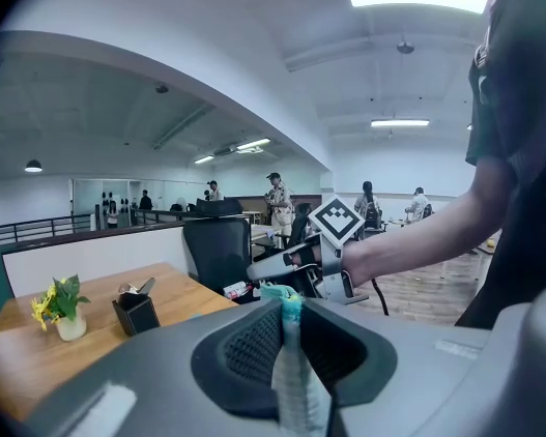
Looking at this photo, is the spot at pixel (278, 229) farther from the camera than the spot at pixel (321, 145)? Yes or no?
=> No
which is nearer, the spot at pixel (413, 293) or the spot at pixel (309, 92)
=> The spot at pixel (413, 293)
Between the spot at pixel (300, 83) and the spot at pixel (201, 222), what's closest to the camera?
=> The spot at pixel (201, 222)
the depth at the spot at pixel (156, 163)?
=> 16.5 ft
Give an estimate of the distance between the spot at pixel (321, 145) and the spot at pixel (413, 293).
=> 11.6 ft
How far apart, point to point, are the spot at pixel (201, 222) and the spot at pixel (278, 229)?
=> 4.9 ft
